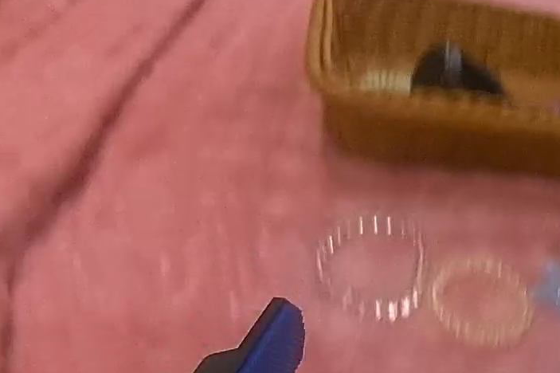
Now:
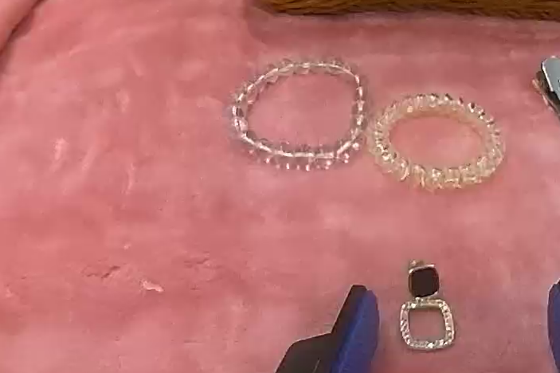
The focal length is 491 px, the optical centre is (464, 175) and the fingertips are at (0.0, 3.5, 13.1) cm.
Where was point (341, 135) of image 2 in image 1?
[404, 290]
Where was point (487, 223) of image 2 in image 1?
out of view
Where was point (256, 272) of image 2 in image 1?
out of view
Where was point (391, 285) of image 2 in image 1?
out of view
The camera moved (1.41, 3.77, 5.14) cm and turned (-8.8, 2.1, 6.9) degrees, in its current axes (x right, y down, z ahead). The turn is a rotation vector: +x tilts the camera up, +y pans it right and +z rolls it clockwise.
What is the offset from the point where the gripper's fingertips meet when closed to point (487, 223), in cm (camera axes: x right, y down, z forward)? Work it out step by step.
Match in image 1: out of view, so can't triangulate
Depth by eye: about 16.0 cm
Right of the camera = (x - centre x) * depth / focal length = (487 - 464) * 16.0 / 491 = 0.7 cm
Down from the camera = (y - centre y) * depth / focal length = (223 - 175) * 16.0 / 491 = 1.6 cm
From the fingertips = (right, down, depth) - fingertips = (0.7, 1.6, 16.0) - (0.0, 3.5, 13.1) = (0.7, -1.9, 2.9) cm
Between the fingers? no
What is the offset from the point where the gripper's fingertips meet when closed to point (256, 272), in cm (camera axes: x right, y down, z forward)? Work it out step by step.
Match in image 1: out of view, so can't triangulate
Depth by eye: about 12.8 cm
Right of the camera: about -5.8 cm
Down from the camera: about 2.7 cm
From the fingertips = (right, down, depth) - fingertips = (-5.8, 2.7, 12.8) - (0.0, 3.5, 13.1) = (-5.8, -0.8, -0.3) cm
Between the fingers? no
